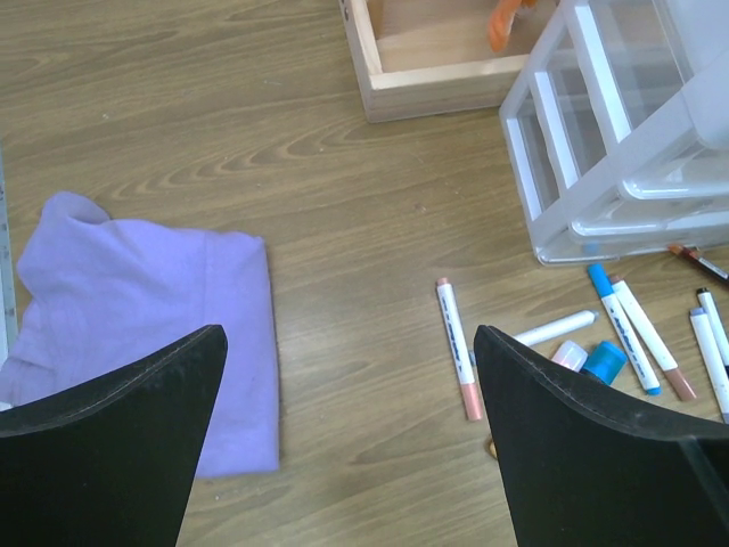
From the camera's own point of view, is the purple cloth at (x=120, y=287) toward its left or right? Left.
Is the pixel column number of the purple cloth at (x=120, y=287) lower than that of the image's centre column? Yes.
